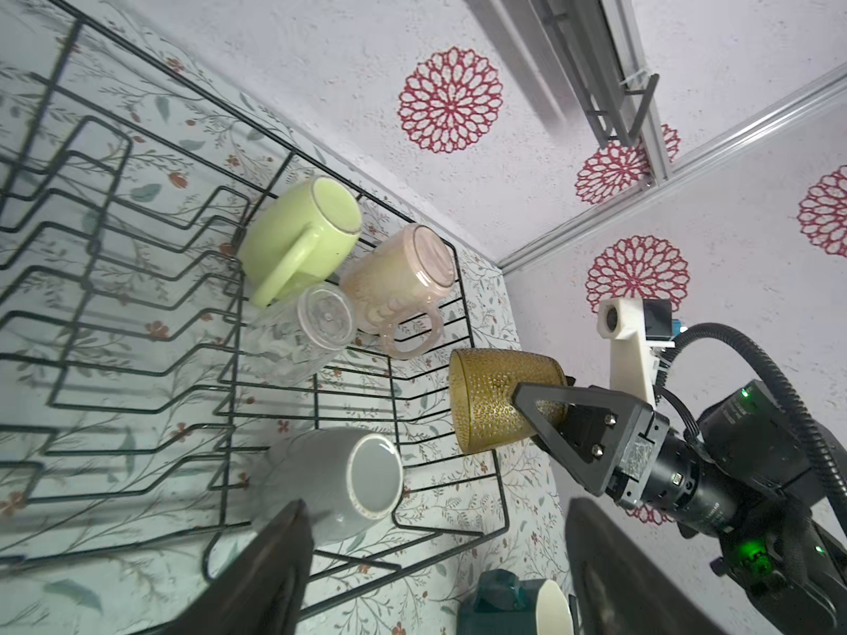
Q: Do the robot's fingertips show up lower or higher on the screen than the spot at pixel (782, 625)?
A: higher
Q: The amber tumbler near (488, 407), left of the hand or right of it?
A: right
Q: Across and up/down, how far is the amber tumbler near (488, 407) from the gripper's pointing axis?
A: right 2.6 cm, then down 7.2 cm
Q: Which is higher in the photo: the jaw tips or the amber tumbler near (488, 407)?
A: the amber tumbler near (488, 407)
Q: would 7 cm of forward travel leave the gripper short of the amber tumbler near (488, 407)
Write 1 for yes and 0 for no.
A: 1
